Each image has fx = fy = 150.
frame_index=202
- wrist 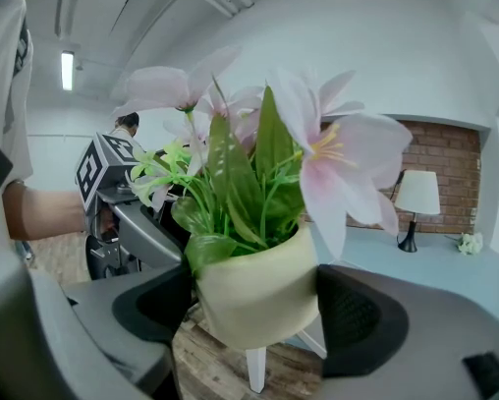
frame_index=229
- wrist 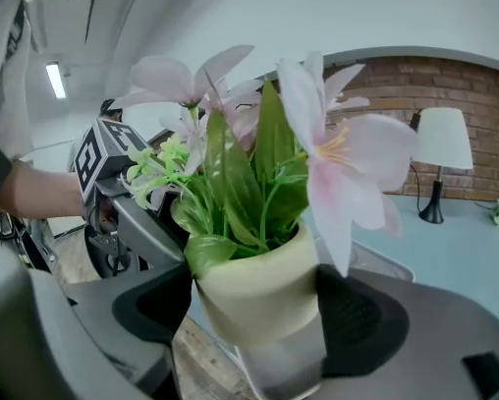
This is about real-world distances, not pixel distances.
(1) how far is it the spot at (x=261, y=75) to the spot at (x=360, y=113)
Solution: That's roughly 530 mm.
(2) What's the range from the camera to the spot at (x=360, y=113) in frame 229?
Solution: Close to 527 mm.
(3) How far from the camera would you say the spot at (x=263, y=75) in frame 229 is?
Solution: 614 mm, roughly.
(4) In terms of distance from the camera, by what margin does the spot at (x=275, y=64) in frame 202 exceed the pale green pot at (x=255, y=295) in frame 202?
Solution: The gap is 696 mm.
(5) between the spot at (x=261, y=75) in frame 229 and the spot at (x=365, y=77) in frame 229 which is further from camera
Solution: It would be the spot at (x=261, y=75) in frame 229.
